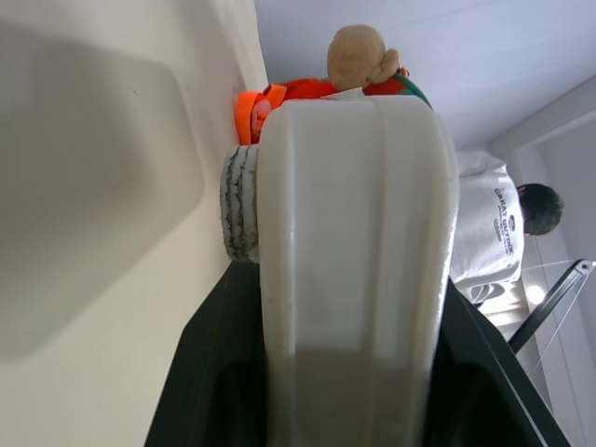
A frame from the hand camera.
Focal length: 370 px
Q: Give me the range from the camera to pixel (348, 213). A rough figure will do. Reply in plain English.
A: Pixel (348, 213) sits about 2 inches away.
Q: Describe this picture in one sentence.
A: A smooth white object with rounded edges fills the middle of a wide-angle gripper view, with a pale surface to the left and red, orange and brown items behind it.
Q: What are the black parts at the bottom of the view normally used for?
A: They are gripper parts, used for grasping and holding things.
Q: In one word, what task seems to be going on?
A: Grasping
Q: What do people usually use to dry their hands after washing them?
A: A towel
